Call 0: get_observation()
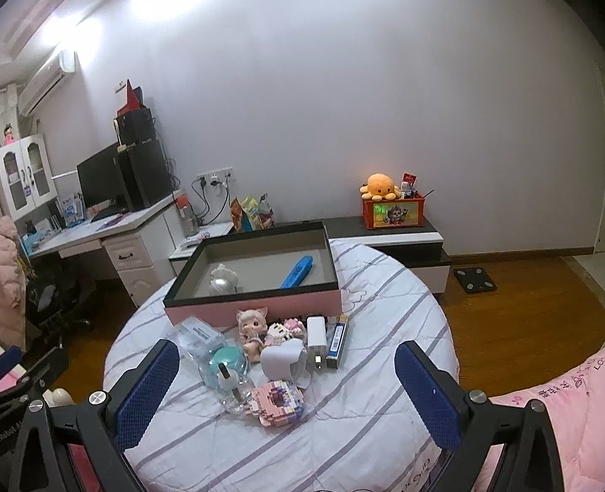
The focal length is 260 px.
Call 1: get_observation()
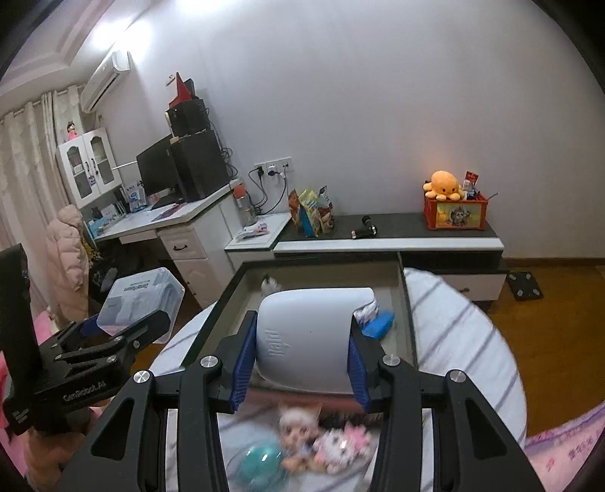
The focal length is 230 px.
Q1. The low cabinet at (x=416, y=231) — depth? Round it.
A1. ~1.0 metres

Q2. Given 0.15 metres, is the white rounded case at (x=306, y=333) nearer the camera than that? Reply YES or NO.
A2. YES

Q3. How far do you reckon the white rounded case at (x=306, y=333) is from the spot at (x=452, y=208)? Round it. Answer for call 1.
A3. ~1.1 metres

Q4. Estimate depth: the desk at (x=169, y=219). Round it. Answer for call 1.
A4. ~1.1 metres

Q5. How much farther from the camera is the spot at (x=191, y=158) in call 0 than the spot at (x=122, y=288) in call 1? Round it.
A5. 1.3 metres

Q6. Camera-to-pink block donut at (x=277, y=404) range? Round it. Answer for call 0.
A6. ~0.2 metres

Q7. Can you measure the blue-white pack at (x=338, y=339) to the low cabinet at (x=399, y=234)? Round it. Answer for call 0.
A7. ~1.1 metres

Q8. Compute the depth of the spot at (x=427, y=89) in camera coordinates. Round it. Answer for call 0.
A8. ~1.2 metres

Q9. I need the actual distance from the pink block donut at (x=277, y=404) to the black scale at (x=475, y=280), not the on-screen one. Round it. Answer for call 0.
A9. ~1.7 metres

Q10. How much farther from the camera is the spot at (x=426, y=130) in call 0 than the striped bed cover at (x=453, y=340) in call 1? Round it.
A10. 1.0 metres

